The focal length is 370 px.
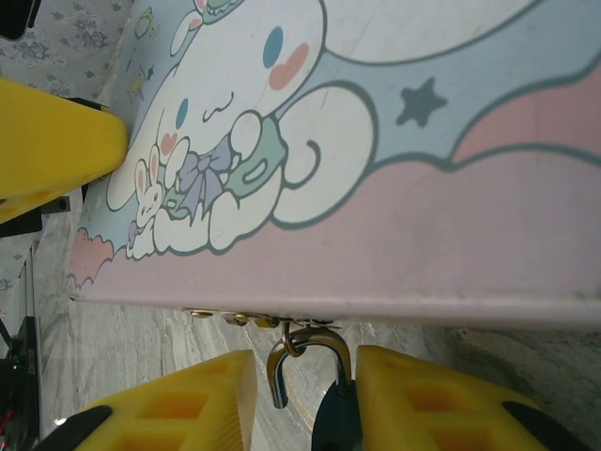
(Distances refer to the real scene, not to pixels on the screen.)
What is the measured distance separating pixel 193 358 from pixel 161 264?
0.138 meters

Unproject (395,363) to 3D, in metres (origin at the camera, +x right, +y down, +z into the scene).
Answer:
(0.020, 0.030, 0.080)

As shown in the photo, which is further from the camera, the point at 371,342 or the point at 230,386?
the point at 371,342

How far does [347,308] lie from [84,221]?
115mm

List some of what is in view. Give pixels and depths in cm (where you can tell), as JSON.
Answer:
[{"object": "tin", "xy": [404, 235], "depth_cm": 3.6}, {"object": "hasp", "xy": [239, 318]}, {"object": "padlock", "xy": [334, 421], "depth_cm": 8.5}]

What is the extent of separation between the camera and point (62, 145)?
10.1 cm

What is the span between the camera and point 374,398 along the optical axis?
0.071 m

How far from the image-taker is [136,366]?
0.236 metres

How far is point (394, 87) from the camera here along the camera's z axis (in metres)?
0.040

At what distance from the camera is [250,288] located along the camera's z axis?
0.051 meters

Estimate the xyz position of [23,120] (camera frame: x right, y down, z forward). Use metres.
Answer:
(-0.074, -0.028, 0.096)

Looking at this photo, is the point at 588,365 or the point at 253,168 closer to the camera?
the point at 253,168

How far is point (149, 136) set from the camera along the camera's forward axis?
0.096 m

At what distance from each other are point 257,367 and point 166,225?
0.102 m

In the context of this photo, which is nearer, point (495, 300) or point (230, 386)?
point (495, 300)

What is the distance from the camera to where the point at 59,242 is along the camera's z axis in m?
0.487

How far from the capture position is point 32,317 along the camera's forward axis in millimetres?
489

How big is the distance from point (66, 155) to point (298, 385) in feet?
0.356
